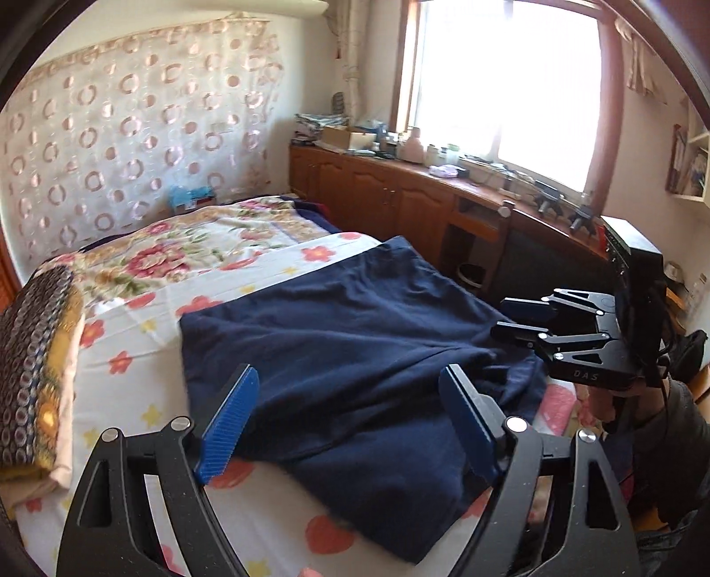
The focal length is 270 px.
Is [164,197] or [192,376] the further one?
[164,197]

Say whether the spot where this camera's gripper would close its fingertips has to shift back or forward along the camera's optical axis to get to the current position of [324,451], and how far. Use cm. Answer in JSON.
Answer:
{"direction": "forward", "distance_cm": 4.0}

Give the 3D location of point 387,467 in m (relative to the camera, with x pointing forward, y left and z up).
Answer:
(0.161, -0.026, -0.115)

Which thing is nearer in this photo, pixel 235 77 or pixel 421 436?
pixel 421 436

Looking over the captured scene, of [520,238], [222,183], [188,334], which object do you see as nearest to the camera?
[188,334]

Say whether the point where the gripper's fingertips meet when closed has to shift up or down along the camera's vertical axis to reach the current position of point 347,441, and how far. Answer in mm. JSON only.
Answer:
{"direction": "down", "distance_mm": 67}

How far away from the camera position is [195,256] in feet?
2.890

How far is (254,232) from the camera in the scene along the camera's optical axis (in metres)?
1.062

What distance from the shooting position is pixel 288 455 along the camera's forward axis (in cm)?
17.0

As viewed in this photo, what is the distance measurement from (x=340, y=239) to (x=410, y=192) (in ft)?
3.329

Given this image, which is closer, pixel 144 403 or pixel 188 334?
pixel 144 403

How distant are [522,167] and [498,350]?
1.497 m

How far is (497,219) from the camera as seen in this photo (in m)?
1.102

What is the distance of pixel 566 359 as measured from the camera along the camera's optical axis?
0.145m

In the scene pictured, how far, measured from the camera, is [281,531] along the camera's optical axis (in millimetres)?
134

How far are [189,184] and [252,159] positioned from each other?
0.512m

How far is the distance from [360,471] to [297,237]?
98.5cm

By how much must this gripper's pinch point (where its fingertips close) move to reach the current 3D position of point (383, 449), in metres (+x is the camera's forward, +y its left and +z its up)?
(0.042, -0.024, -0.072)

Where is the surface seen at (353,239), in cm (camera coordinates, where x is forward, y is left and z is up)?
(47.8, -0.6, 10.5)

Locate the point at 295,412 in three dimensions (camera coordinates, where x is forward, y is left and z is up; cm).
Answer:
(18.6, 3.9, -8.3)

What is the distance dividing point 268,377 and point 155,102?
2003mm

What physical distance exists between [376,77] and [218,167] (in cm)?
135.1

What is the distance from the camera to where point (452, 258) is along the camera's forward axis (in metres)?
1.404

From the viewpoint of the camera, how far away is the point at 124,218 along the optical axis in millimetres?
1364

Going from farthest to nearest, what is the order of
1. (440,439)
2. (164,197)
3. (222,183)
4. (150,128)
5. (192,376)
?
(222,183)
(164,197)
(150,128)
(192,376)
(440,439)

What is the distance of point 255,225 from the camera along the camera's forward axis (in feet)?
3.669

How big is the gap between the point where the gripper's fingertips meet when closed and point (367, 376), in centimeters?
8.5
